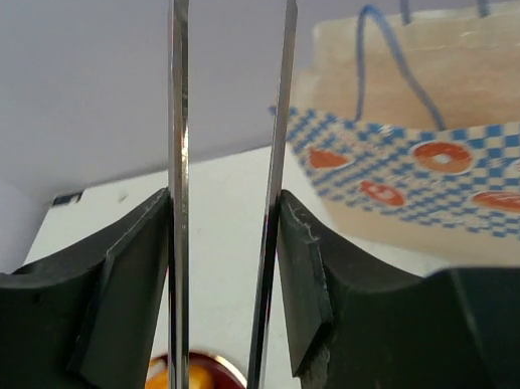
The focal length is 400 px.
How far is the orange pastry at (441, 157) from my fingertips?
25.6 centimetres
